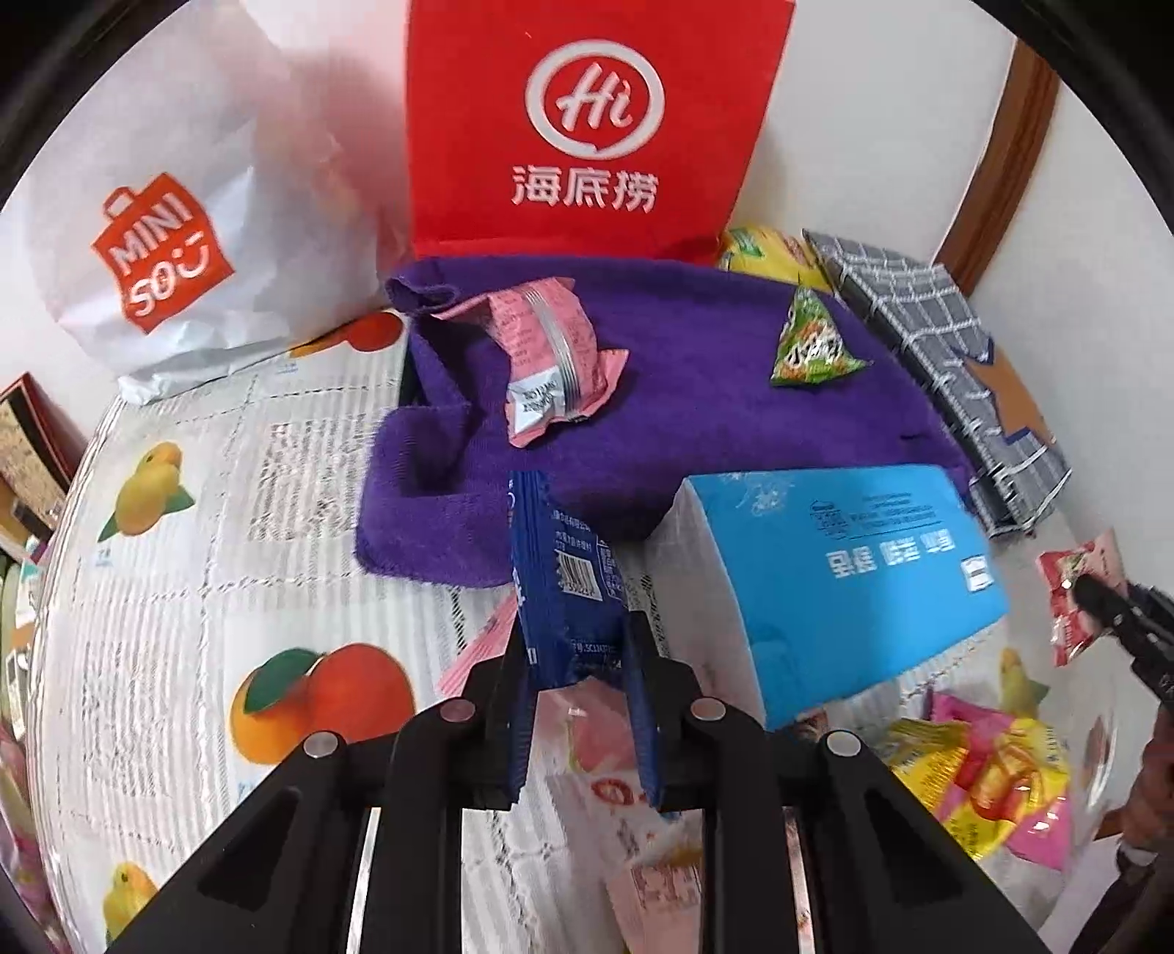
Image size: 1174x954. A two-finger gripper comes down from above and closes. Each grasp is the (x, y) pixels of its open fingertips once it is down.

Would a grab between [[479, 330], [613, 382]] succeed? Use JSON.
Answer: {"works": false, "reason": "slips"}

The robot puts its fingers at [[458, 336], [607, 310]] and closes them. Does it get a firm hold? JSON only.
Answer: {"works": false, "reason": "finger_hits_object"}

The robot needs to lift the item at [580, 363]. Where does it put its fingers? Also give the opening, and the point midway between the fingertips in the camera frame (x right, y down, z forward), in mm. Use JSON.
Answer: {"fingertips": [[475, 385], [598, 329]], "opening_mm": 77, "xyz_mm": [-19, -77, 212]}

